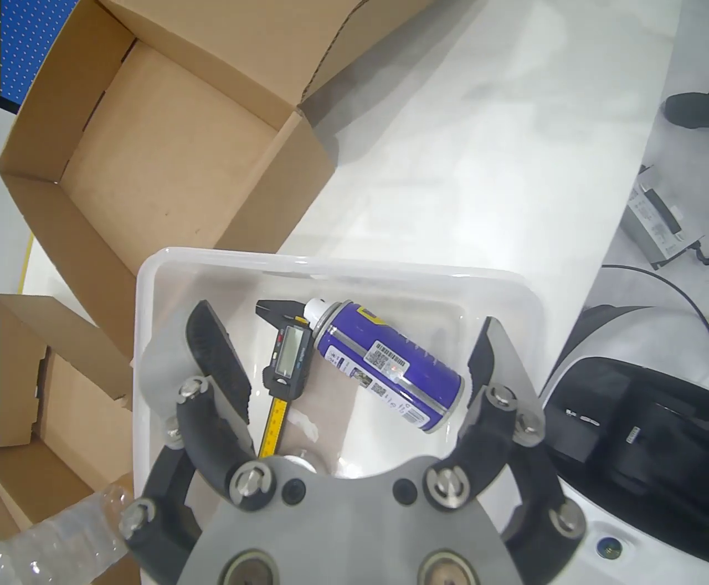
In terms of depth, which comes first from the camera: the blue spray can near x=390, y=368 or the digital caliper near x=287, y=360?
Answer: blue spray can
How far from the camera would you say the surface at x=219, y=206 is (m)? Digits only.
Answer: 0.243
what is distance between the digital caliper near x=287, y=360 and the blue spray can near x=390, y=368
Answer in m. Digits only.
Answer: 0.086
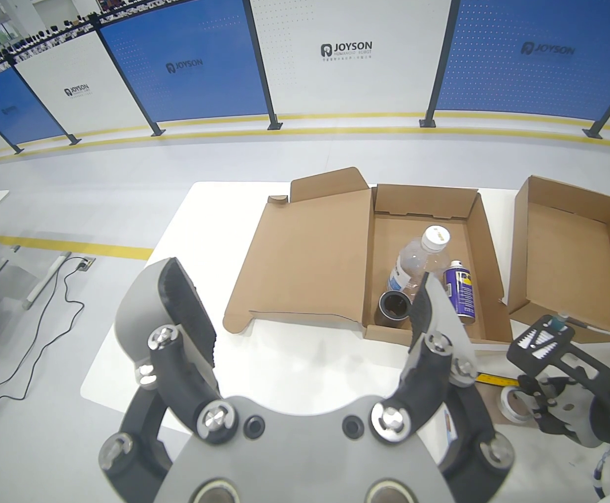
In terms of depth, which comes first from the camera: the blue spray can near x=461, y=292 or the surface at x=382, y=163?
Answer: blue spray can near x=461, y=292
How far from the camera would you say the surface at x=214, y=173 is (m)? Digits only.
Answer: 2.123
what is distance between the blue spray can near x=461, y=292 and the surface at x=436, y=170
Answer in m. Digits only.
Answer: 1.721
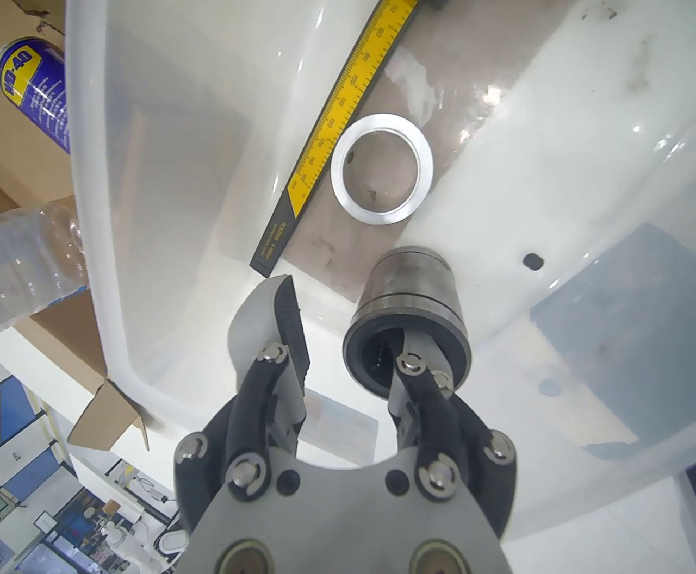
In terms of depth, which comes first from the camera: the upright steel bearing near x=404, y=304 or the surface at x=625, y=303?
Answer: upright steel bearing near x=404, y=304
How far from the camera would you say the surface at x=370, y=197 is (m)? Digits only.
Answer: 0.142
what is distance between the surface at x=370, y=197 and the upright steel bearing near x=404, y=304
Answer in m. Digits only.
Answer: 0.068
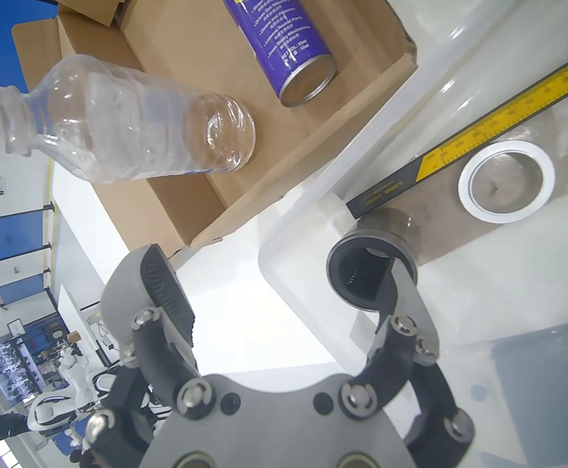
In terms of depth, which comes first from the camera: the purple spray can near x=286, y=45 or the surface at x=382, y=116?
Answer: surface at x=382, y=116
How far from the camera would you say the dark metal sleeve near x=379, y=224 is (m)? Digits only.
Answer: 0.137
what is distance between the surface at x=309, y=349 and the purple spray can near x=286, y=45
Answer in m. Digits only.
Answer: 0.292
